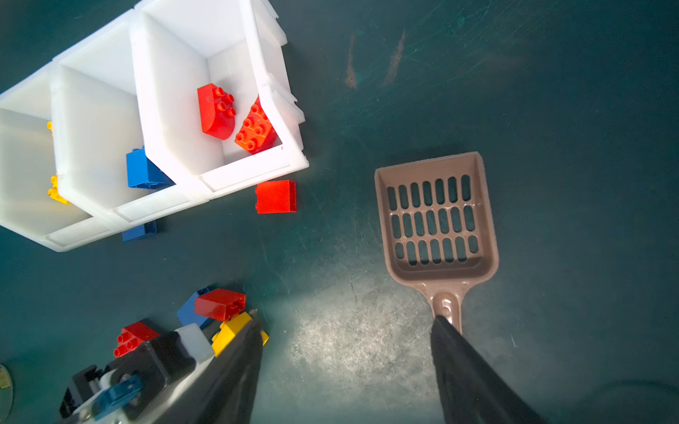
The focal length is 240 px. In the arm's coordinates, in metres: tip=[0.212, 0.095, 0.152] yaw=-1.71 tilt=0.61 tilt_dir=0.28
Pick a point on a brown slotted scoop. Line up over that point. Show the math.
Brown slotted scoop: pixel (437, 216)
Where the gripper would land: (378, 264)
Gap right in the picture ~ 0.055 m
Gap up in the picture ~ 0.043 m
Picture right, in the arm's axes = (cos(yaw), sin(yaw)) = (cos(-1.71), sin(-1.71)) = (-0.139, -0.990)
Picture up, in the arm's axes = (-sin(yaw), cos(yaw)) = (0.990, -0.139)
Move = gap right * picture right + gap up * picture up = 0.055 * (-0.139, -0.990) + 0.043 * (0.990, -0.139) = (0.035, -0.060) m
Goal = tip + move = (0.212, 0.095) + (0.035, -0.060) = (0.247, 0.035) m
Length of the move = sqrt(0.035**2 + (-0.060)**2) = 0.069 m
Already lined up (within 0.02 m)? 0.069 >= 0.02, so no
